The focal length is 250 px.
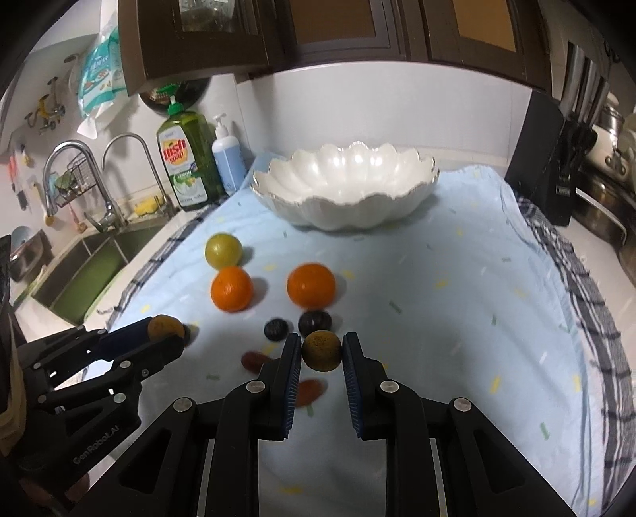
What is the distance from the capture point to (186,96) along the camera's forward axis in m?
0.381

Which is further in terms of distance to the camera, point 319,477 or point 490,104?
point 490,104

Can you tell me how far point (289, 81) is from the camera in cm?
37.4

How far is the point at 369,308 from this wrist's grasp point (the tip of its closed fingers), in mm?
99

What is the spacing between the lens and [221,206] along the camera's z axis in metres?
0.434

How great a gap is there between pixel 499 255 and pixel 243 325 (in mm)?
304

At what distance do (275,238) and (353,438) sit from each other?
10.35 inches

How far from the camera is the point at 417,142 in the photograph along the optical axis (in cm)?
42.7

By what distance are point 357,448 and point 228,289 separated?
0.175m

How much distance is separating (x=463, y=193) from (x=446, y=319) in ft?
0.933

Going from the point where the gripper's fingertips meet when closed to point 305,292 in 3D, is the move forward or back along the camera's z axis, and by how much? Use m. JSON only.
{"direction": "forward", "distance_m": 0.085}

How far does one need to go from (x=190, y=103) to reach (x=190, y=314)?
19.63 inches

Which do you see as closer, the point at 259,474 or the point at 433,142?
the point at 259,474

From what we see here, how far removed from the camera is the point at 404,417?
61mm

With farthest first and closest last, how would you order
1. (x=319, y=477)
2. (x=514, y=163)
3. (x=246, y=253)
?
(x=514, y=163) > (x=246, y=253) > (x=319, y=477)

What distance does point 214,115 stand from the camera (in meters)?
0.434

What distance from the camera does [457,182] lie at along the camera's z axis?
392 millimetres

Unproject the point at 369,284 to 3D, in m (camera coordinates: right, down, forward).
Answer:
(0.048, 0.010, 0.240)

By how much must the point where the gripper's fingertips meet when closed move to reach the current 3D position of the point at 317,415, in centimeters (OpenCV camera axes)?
(-0.4, 6.2, 2.2)

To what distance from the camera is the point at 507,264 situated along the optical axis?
22.9 centimetres

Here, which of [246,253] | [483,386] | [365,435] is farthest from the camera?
[246,253]

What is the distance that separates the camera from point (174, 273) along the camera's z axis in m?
0.300

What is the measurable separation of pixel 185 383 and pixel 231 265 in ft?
0.489

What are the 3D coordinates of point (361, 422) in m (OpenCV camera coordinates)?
(0.013, 0.048, 0.068)

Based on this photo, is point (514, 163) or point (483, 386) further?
point (514, 163)

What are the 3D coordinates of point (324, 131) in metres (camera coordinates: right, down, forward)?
(0.006, -0.293, 0.445)

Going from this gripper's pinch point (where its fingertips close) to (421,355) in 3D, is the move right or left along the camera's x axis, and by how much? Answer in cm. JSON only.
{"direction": "right", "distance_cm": 7.7}
